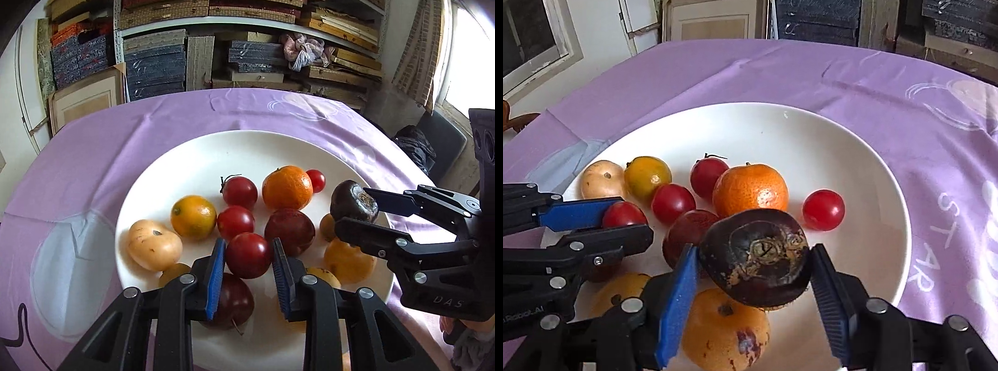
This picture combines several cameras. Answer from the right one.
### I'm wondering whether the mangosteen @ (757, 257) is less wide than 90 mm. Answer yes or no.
Yes

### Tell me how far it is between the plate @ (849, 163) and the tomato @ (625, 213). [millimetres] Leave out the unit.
162

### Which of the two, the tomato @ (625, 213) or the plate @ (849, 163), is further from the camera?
plate

